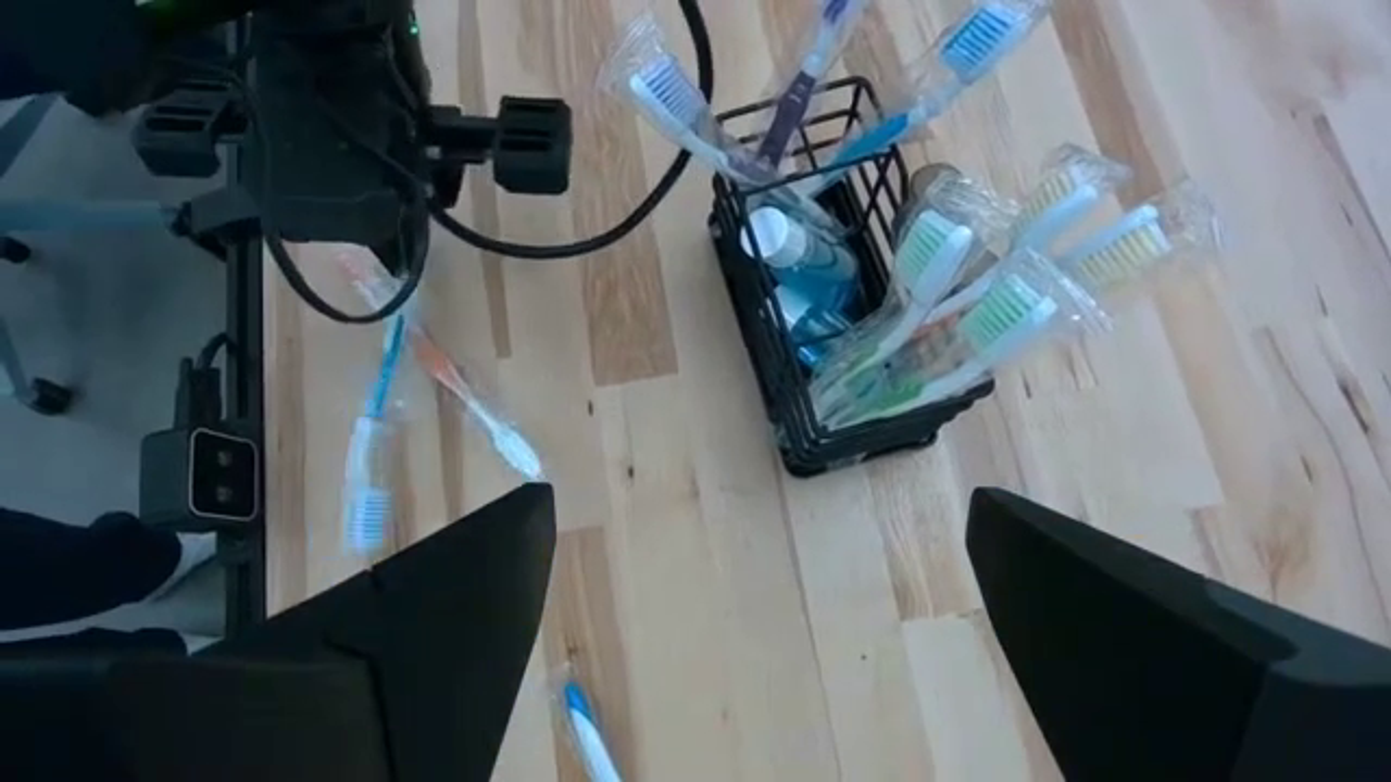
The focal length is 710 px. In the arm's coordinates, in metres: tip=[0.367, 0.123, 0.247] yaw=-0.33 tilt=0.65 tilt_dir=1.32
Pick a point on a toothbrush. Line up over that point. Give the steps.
Toothbrush: at (592, 748)
Going straight down, the gripper lands at: (745, 577)
Gap right in the image ≈ -0.074 m
Gap up in the image ≈ -0.079 m
Image right, in the arm's axes = (cos(yaw), sin(yaw)) = (cos(-0.33), sin(-0.33)) = (0.946, -0.324)
Image up, in the arm's axes = (-sin(yaw), cos(yaw)) = (0.324, 0.946)
Move = gap right × image right + gap up × image up = -0.074 × (0.946, -0.324) + (-0.079) × (0.324, 0.946) = (-0.096, -0.051) m
New position = tip + move = (0.367, 0.123) + (-0.096, -0.051) = (0.271, 0.072) m
Distance to move = √((-0.096)² + (-0.051)²) = 0.109 m
Already lined up (within 0.02 m)? 0.109 ≥ 0.02, so no
